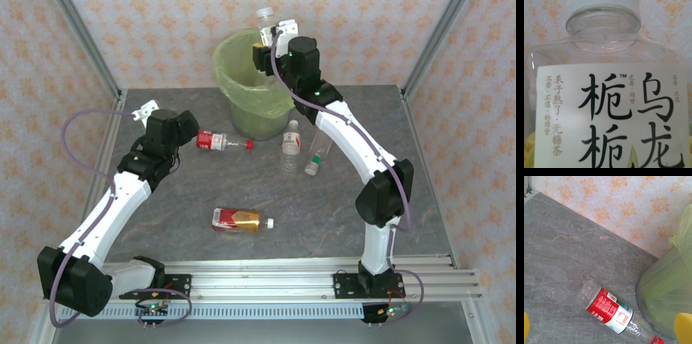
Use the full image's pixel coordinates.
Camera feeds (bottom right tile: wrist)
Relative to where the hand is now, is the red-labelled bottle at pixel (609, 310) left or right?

right

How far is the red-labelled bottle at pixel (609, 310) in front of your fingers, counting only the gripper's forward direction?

171 mm

